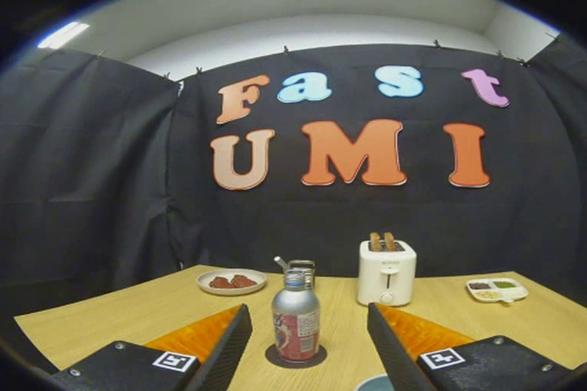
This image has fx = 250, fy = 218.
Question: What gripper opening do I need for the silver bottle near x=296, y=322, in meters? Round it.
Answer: 0.07 meters.

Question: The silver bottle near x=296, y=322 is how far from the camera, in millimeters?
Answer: 338 millimeters.

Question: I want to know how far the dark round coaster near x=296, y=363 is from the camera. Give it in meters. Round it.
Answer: 0.36 meters.

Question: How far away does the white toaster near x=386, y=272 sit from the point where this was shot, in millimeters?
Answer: 517 millimeters.

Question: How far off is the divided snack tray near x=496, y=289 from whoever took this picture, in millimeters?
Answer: 521 millimeters.

